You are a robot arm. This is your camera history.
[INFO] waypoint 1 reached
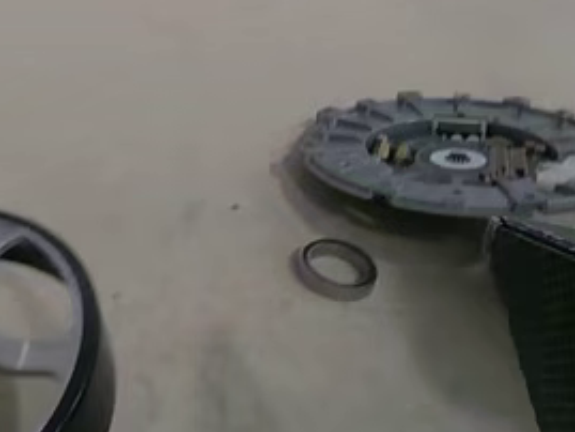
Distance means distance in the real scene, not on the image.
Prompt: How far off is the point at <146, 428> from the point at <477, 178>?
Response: Approx. 11 cm.

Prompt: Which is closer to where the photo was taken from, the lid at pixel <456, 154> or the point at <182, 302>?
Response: The point at <182, 302>.

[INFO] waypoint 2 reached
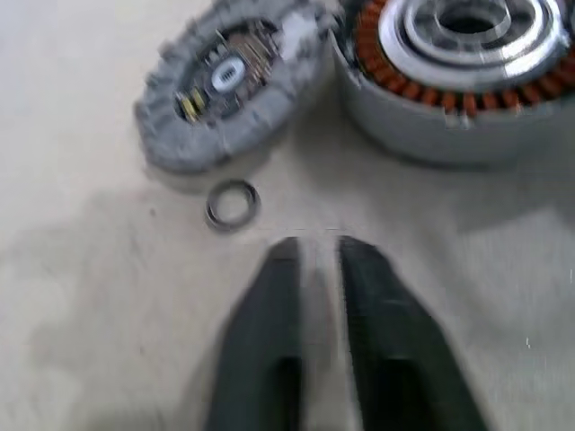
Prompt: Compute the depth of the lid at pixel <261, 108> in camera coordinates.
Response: Approx. 12 cm.

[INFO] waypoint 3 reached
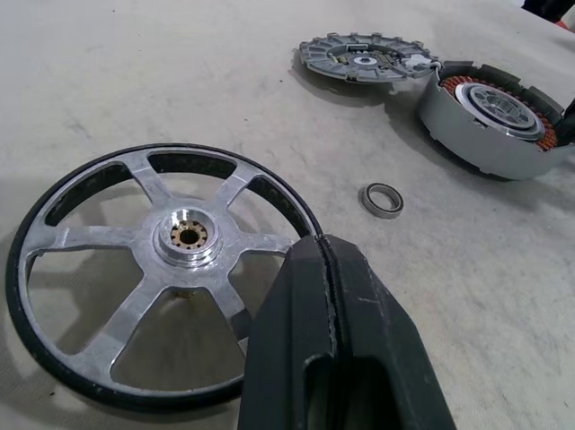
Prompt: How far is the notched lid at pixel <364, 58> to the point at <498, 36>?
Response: Approx. 27 cm.

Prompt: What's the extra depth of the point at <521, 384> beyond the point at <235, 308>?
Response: Approx. 3 cm.

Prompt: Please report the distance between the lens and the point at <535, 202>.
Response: Approx. 20 cm.

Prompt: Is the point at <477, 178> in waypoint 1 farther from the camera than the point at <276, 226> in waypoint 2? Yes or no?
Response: Yes.

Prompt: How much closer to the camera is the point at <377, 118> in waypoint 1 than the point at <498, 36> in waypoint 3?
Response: 14 cm.

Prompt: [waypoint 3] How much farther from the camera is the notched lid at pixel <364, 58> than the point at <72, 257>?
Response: Approx. 12 cm.

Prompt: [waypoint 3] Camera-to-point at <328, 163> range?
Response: Approx. 18 cm.

